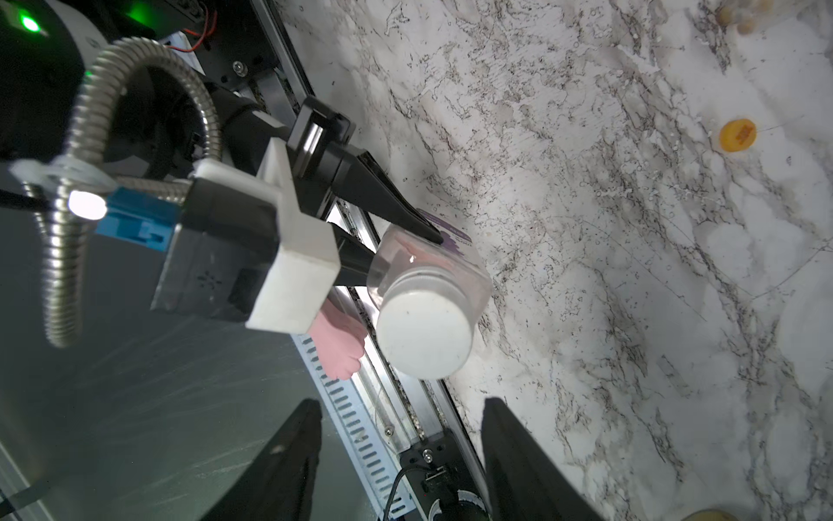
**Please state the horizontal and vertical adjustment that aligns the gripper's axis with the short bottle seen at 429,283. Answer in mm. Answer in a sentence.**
Aligning the claw with the short bottle seen at 429,283 in the tool frame takes 9 mm to the right and 23 mm up.

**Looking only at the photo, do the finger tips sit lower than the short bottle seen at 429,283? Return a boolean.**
True.

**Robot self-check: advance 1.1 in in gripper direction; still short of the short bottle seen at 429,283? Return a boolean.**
true

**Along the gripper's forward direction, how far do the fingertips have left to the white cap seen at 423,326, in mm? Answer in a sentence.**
To be level with the white cap seen at 423,326, the gripper must still advance 34 mm.

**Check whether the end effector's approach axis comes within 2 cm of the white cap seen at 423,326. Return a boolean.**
true

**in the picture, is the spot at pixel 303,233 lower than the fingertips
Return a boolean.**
False.

